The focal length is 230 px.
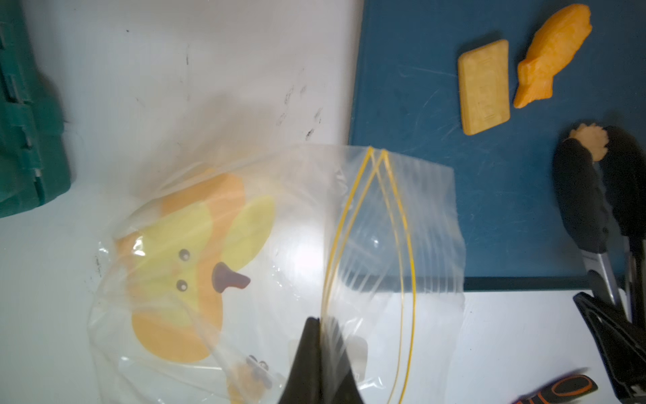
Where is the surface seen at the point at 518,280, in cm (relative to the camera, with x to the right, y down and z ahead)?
(22.1, 8.4, 25.3)

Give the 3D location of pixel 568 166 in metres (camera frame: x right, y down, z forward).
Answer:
(0.214, -0.029, 0.195)

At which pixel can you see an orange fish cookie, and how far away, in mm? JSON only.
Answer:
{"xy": [552, 56], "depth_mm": 163}

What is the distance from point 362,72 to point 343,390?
17.3cm

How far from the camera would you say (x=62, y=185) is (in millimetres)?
158

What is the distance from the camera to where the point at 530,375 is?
1.072 ft

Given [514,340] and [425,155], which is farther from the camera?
[514,340]

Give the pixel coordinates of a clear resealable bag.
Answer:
[244,261]

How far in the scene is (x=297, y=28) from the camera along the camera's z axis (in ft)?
0.506

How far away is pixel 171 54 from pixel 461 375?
456 millimetres

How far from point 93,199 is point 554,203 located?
412 mm

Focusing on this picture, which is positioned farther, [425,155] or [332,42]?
[425,155]

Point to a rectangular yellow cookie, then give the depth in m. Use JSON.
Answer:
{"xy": [483, 91], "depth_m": 0.170}

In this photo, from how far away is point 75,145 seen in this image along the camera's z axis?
6.41 inches

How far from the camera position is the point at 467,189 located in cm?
20.6

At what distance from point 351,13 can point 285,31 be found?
4.6cm

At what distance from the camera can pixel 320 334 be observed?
0.082 metres

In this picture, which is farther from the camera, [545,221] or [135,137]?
[545,221]

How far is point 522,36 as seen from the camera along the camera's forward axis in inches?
6.69

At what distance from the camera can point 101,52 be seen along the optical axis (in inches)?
5.77
